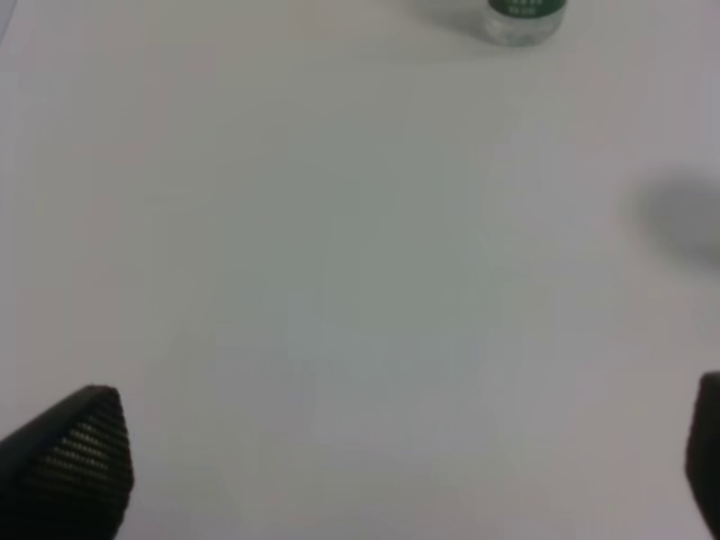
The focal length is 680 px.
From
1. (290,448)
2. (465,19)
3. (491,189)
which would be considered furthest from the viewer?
(465,19)

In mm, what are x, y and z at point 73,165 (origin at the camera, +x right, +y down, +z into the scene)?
(-192, -71, 452)

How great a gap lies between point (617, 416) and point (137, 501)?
22.5 centimetres

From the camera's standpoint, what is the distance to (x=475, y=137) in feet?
1.48

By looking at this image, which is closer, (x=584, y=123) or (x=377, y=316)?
(x=377, y=316)

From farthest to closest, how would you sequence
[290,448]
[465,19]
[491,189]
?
[465,19] > [491,189] > [290,448]

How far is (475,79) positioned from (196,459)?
322 millimetres

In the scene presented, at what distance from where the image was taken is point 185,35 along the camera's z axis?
1.765 feet

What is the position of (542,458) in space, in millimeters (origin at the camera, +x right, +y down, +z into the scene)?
(81, 85, 315)

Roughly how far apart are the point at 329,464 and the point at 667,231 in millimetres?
235

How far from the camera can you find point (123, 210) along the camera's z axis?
1.395ft

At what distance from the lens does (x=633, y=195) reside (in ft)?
1.36

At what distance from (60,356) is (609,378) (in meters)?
0.28

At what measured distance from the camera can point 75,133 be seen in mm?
472

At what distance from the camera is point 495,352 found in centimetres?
35.1

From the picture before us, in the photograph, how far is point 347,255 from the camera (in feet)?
1.30

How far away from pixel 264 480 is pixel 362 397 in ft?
0.20

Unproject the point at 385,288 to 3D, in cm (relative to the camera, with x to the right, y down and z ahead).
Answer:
(1.0, 0.8, 37.9)

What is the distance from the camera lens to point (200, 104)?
48.6 centimetres

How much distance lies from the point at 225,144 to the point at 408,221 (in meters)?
0.14

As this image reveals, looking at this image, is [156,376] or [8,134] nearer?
[156,376]

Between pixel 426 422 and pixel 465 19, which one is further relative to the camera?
pixel 465 19

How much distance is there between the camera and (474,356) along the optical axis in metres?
0.35
